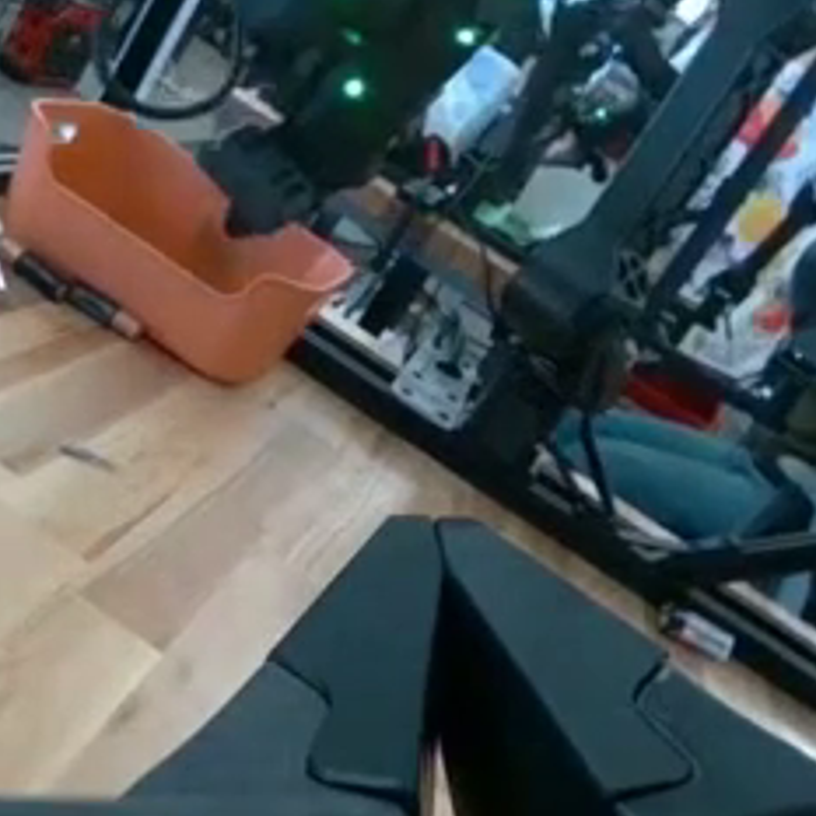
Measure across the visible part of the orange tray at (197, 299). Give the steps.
Real span ≈ 19.1 cm
Opposite edges: (23, 148), (300, 333)
Span in the image = √((300 − 23)² + (333 − 148)²) = 333 px
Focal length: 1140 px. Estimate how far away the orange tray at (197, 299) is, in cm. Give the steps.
Depth = focal length × real span / span in the image = 1140 × 19.1 / 333 = 65.4 cm
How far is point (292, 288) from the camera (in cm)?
65.0
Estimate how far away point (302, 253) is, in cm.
75.0
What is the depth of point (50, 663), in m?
0.37
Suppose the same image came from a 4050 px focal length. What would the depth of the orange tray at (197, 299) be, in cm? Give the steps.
Depth = focal length × real span / span in the image = 4050 × 19.1 / 333 = 232.3 cm
